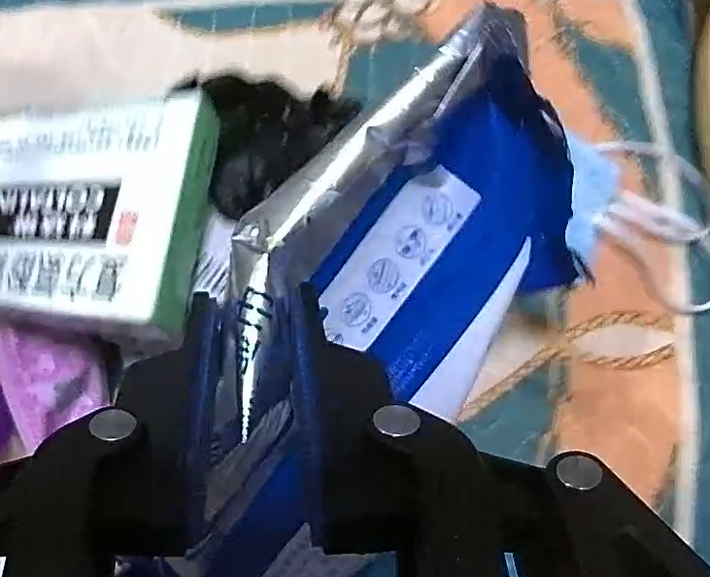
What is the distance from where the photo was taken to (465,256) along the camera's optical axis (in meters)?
0.136

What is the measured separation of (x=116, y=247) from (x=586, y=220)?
0.550 feet

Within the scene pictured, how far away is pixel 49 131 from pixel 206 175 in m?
0.058

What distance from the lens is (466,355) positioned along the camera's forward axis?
0.456 feet

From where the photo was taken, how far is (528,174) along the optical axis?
0.144m

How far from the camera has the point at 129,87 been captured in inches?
10.13

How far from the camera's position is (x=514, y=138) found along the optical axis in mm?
143

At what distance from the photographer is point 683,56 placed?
237 millimetres

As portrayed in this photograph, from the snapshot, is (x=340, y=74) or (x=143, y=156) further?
(x=340, y=74)

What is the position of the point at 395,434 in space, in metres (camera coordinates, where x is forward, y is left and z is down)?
(0.078, -0.006, 0.020)

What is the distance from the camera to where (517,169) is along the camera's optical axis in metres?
0.142

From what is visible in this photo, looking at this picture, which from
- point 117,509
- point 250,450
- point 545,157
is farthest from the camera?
point 545,157

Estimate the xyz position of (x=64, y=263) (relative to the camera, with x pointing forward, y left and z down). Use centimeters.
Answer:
(15.2, 8.0, -0.5)

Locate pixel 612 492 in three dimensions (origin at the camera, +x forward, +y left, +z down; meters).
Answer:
(0.071, -0.034, 0.028)

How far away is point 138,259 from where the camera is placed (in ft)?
0.492

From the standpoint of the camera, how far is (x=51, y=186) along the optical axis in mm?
163

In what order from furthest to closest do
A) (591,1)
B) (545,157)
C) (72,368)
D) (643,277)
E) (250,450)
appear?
(591,1) > (643,277) > (72,368) > (545,157) > (250,450)

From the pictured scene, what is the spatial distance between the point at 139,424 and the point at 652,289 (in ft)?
0.659

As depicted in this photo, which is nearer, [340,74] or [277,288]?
[277,288]

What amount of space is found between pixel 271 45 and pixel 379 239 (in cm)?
17.0

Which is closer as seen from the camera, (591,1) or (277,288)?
(277,288)

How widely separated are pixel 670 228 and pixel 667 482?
0.322ft

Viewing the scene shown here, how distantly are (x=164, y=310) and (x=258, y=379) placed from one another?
0.051 metres
